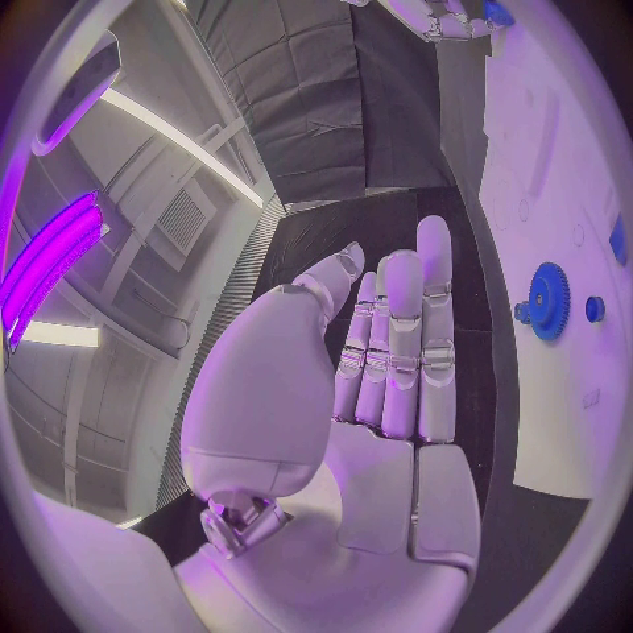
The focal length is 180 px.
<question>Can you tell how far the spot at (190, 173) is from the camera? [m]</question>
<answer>1.111 m</answer>
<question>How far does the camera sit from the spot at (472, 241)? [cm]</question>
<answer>64.5 cm</answer>
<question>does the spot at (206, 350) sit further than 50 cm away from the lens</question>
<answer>yes</answer>
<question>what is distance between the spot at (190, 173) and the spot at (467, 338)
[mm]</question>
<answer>2074 mm</answer>
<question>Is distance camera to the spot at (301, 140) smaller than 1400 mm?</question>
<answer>yes</answer>
